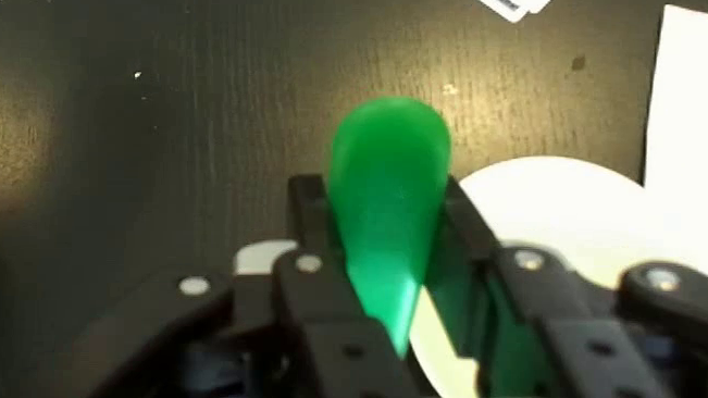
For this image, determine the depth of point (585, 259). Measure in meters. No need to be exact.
It's about 0.37m away.
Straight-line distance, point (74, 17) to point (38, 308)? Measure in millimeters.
Looks like 158mm.
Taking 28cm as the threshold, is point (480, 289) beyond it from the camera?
No
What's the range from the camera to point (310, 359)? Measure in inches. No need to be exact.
About 4in.
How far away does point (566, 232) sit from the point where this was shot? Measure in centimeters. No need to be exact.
Maybe 37cm.
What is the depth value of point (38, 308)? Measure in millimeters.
That's 373mm.
